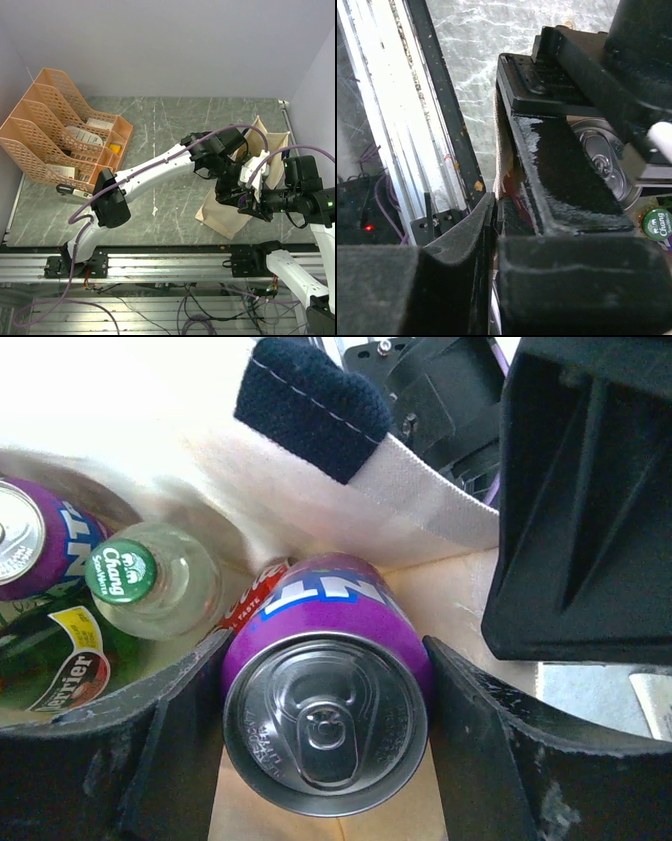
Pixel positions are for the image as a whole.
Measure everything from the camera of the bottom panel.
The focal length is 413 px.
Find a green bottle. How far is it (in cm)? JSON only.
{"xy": [64, 668], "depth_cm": 19.0}
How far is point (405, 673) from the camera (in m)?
0.104
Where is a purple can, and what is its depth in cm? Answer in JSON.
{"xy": [325, 720], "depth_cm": 10.4}
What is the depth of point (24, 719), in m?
0.201
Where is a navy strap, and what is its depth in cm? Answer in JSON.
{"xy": [313, 402], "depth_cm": 9.5}
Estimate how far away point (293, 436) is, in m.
0.102
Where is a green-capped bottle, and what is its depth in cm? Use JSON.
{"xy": [147, 577], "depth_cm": 16.3}
